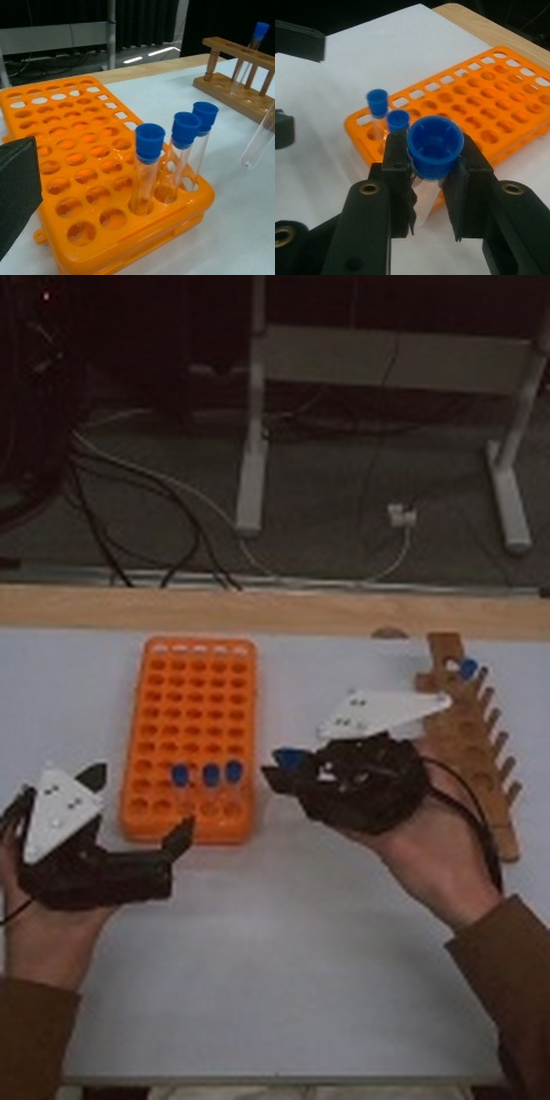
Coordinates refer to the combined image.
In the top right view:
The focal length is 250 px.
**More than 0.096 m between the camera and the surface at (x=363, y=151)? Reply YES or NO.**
YES

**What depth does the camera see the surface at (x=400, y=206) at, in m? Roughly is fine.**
Close to 0.08 m.

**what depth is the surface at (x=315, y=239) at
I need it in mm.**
Depth: 61 mm.

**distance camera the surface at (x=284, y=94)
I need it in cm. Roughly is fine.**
The camera is 36 cm from the surface at (x=284, y=94).

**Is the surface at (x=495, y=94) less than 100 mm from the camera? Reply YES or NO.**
NO

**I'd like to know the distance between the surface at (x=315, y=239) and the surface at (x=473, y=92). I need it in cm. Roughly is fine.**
They're about 25 cm apart.

